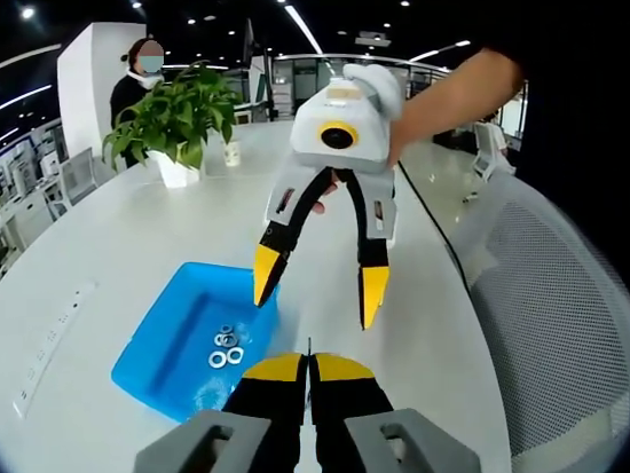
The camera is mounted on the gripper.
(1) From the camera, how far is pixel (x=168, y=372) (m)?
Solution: Around 0.185 m.
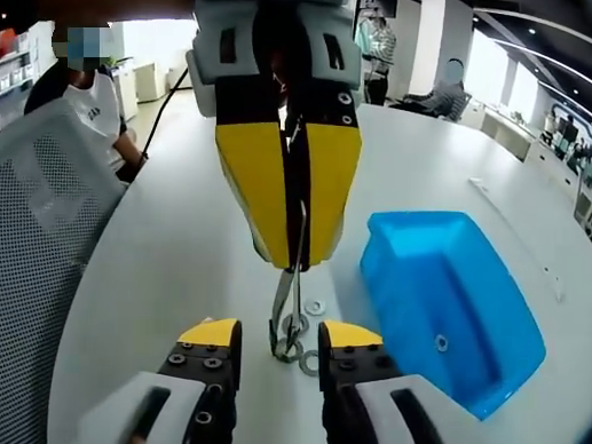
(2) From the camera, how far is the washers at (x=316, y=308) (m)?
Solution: Around 0.175 m.
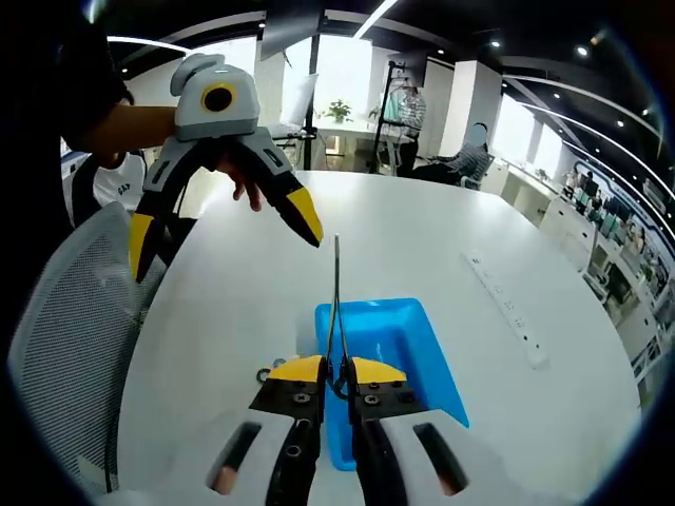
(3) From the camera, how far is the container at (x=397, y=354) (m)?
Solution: Around 0.242 m.
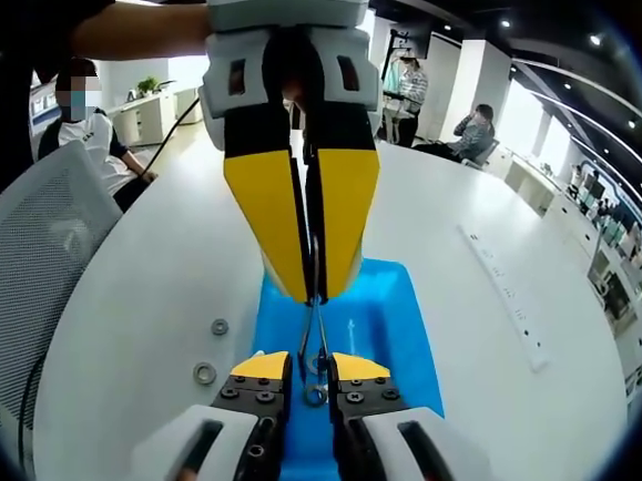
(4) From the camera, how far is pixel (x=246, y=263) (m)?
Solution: Around 0.245 m.
